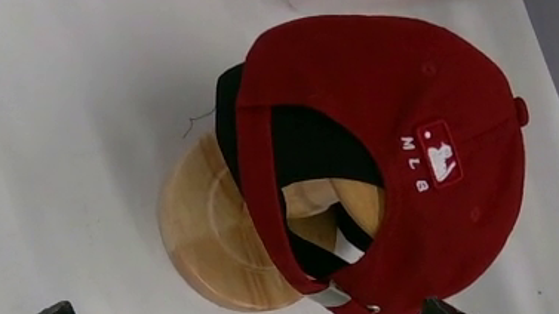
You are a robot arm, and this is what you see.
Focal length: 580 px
With pixel columns counted from the left edge, is the red cap @ 396,151's column minus the centre column positive or negative?
[a] positive [b] negative
a
From the camera's own point of view, is the red cap @ 396,151 toward its right or left?
[a] right [b] left
a
